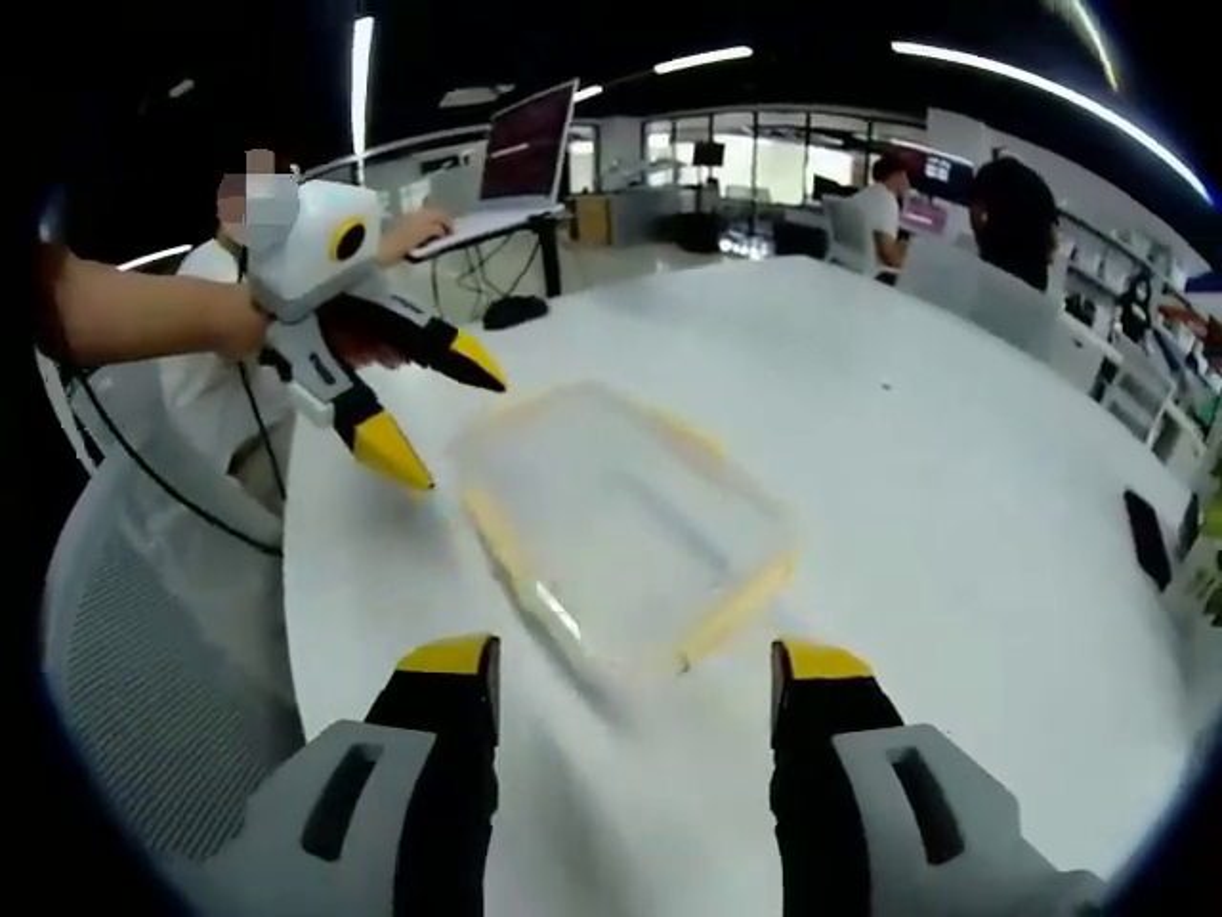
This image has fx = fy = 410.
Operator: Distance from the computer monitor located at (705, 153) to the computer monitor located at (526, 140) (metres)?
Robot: 4.489
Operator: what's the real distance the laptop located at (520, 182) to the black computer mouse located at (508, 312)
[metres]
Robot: 0.309
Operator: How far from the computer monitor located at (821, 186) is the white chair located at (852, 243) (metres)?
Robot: 2.791
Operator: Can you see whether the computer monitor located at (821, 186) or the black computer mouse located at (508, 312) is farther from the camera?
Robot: computer monitor
